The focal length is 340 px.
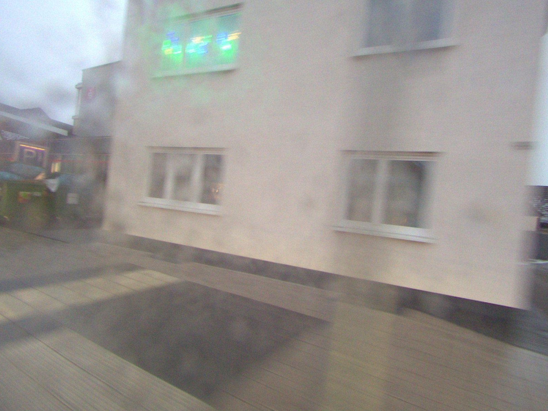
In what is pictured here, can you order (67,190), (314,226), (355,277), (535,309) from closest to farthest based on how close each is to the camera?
(355,277) < (314,226) < (535,309) < (67,190)

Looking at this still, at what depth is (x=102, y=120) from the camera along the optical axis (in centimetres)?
2907

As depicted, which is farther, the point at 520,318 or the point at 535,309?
the point at 535,309

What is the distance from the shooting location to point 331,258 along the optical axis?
558 cm

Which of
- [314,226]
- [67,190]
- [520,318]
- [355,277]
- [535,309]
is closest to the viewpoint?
[520,318]

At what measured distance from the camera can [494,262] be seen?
180 inches

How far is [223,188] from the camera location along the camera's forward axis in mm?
6638

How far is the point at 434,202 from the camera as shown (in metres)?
4.96

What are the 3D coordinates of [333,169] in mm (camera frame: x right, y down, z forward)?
(994, -582, 5638)

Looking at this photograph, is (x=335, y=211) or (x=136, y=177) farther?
(x=136, y=177)

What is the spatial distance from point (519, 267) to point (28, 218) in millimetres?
12689

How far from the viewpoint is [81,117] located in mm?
31054

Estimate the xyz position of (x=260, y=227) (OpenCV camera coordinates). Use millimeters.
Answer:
(-256, 396, 6194)

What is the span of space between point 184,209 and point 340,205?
3.24m

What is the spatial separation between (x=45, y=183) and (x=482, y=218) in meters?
11.6

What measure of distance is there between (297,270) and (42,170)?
888 centimetres

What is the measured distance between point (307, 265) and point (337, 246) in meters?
0.61

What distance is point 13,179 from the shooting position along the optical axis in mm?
9602

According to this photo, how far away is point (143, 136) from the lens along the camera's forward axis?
7.65 metres

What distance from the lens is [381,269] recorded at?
5.13 meters

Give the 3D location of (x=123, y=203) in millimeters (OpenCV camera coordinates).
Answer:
(-3486, -31, 7821)

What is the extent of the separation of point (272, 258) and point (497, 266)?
11.1ft

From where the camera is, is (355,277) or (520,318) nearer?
(520,318)
